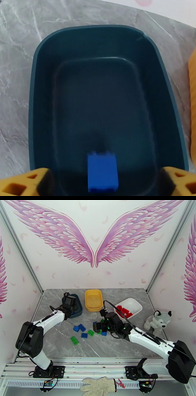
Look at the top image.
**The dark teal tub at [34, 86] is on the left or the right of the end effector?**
My answer: left.

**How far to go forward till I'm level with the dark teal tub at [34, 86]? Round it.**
Around 11 centimetres to go.

